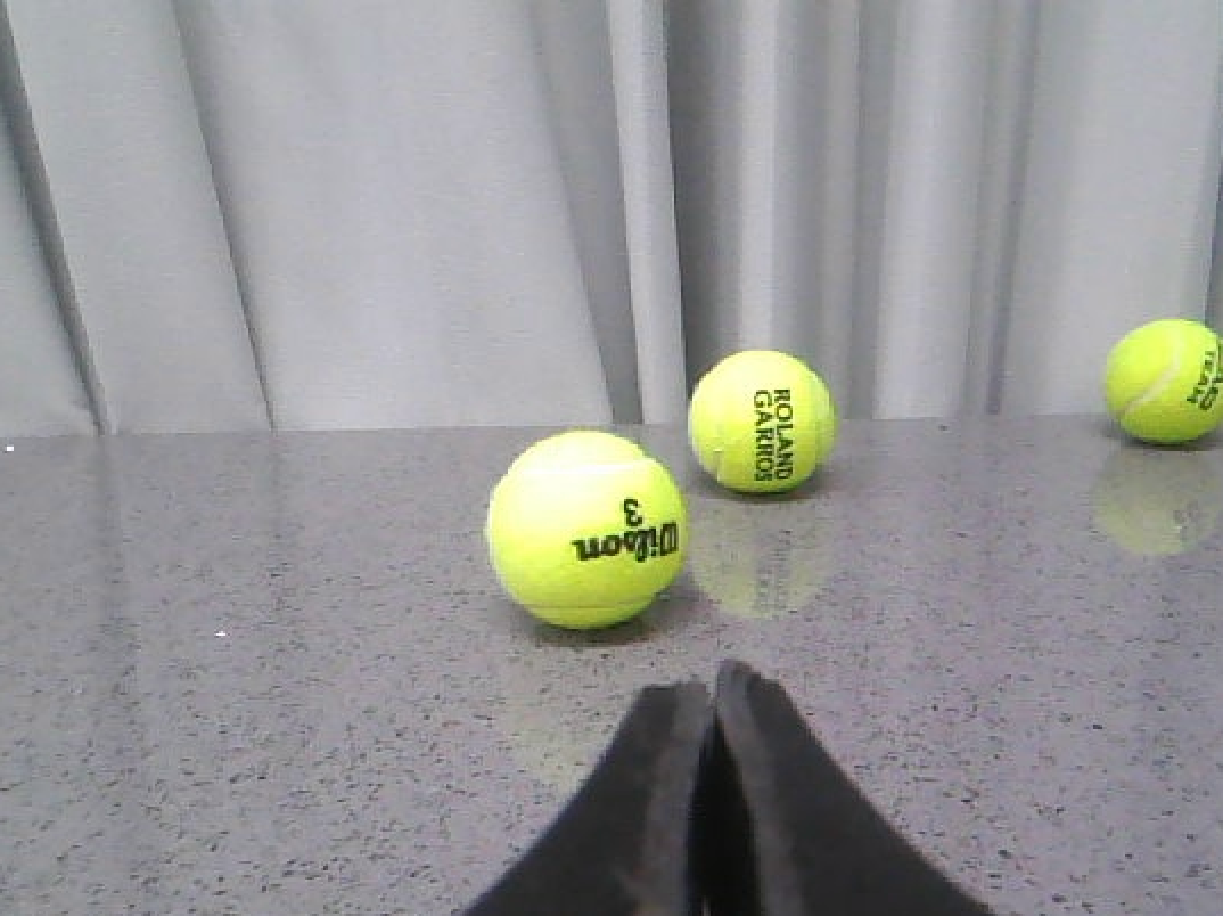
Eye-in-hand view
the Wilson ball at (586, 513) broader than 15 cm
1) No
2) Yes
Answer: 1
